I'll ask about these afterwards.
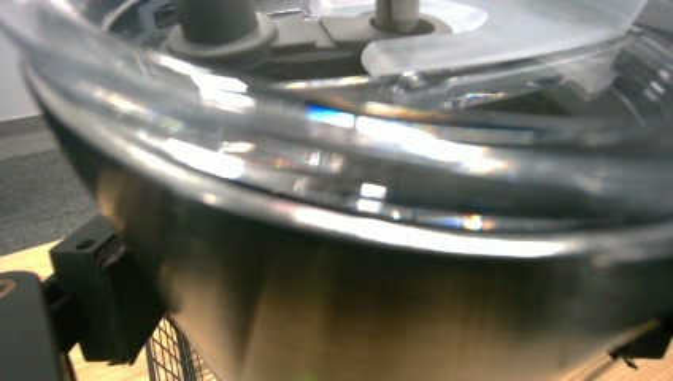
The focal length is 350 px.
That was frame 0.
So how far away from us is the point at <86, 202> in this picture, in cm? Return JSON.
{"result_cm": 118.5}
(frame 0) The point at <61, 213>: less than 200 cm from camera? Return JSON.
{"result": true}
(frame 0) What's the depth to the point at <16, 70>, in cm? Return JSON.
{"result_cm": 132.0}
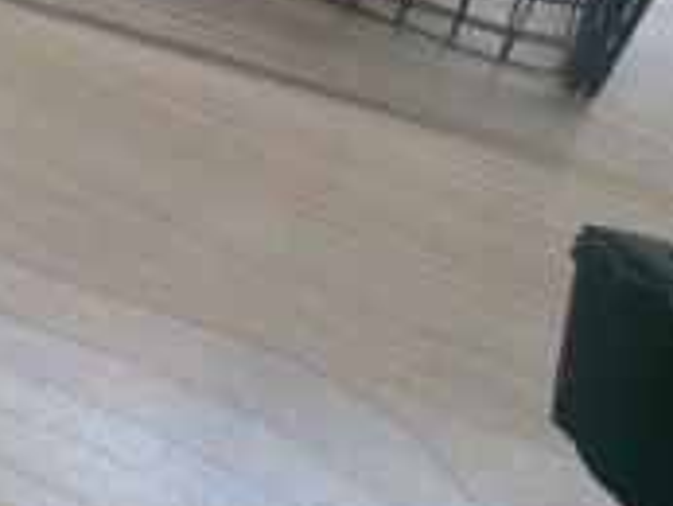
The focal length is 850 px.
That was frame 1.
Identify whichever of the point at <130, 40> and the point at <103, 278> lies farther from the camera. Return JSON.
{"result": "point at <130, 40>"}
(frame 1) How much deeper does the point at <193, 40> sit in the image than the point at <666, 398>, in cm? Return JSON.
{"result_cm": 11.9}
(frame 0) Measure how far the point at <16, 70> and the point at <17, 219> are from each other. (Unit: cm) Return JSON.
{"result_cm": 62.0}
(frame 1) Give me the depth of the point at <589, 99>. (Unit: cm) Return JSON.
{"result_cm": 21.3}
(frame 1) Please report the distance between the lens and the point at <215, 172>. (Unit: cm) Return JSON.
{"result_cm": 18.7}
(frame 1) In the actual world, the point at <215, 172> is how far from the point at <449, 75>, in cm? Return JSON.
{"result_cm": 6.4}
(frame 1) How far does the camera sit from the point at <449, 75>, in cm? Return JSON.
{"result_cm": 21.2}
